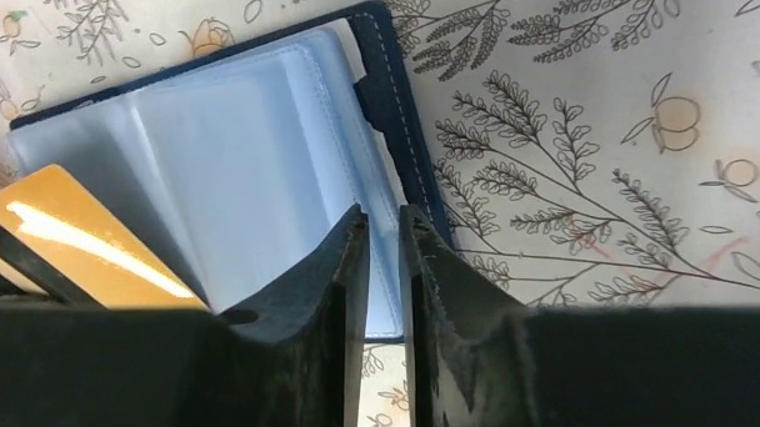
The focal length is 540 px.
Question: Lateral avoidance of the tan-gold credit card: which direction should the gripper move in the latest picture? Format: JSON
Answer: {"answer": "right"}

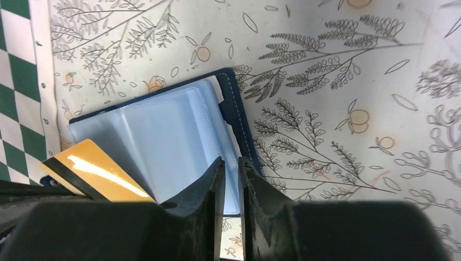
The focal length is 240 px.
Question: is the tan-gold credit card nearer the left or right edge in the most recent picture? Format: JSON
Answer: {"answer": "left"}

